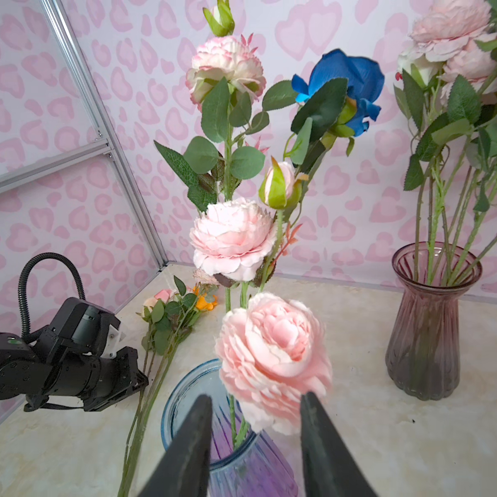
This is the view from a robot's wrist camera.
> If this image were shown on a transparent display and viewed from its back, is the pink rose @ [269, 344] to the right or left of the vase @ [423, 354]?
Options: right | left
right
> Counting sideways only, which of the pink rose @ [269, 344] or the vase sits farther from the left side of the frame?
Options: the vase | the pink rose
the vase
